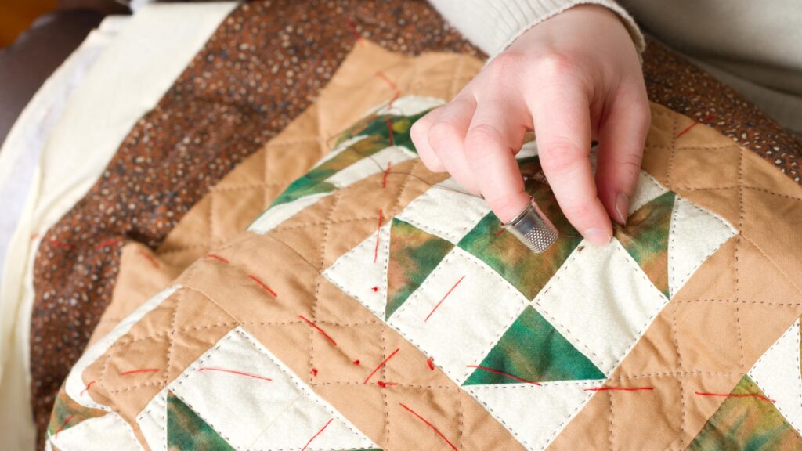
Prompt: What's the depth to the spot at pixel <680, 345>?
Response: 41.6 cm

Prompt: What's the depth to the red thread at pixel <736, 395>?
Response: 41.2 cm

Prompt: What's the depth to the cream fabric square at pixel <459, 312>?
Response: 41.4 cm

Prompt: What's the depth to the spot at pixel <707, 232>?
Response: 41.7 cm

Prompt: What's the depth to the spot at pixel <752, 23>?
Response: 53.9 cm

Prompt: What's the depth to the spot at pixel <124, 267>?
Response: 55.3 cm

